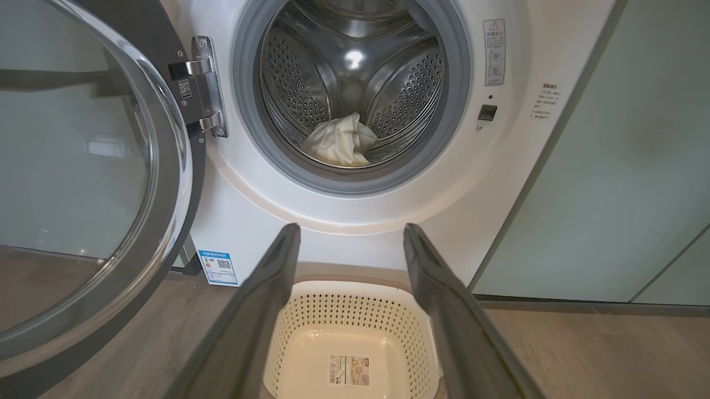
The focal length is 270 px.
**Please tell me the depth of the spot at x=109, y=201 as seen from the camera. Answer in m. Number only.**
0.300

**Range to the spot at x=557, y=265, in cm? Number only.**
55.4

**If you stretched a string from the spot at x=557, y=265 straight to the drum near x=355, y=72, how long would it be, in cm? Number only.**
63.6

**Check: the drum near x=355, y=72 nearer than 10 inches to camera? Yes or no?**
no

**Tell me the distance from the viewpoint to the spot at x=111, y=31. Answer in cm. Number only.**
18.7

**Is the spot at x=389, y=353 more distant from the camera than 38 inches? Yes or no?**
no

